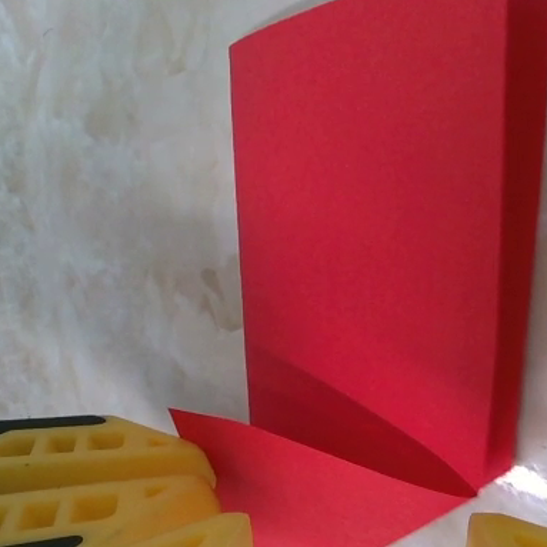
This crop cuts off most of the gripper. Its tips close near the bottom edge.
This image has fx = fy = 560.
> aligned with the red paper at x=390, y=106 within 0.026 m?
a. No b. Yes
a
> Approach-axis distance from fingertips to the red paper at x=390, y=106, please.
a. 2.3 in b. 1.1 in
a
